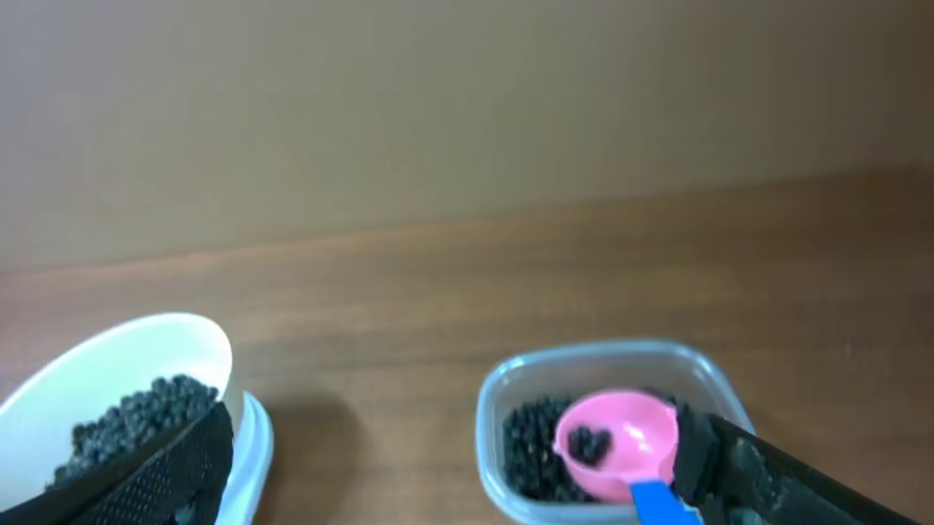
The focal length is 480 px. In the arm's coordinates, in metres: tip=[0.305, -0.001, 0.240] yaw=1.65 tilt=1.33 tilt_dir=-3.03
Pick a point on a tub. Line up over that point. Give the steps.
Tub: at (504, 394)
Where the gripper would land: below the image
Gap right in the image ~ 0.003 m
Gap up in the image ~ 0.147 m
Image right, in the arm's axes = (cos(yaw), sin(yaw)) = (cos(1.65), sin(1.65)) = (-0.079, 0.997)
Image up, in the arm's axes = (-sin(yaw), cos(yaw)) = (-0.997, -0.079)
Move = gap right * image right + gap up * image up = 0.003 * (-0.079, 0.997) + 0.147 * (-0.997, -0.079) = (-0.147, -0.009) m
Target = tip + move = (0.305, -0.001) + (-0.147, -0.009) = (0.158, -0.010) m
Distance to move = sqrt((-0.147)**2 + (-0.009)**2) = 0.147 m
Lined up before the move (within 0.02 m)? 0.147 >= 0.02, so no
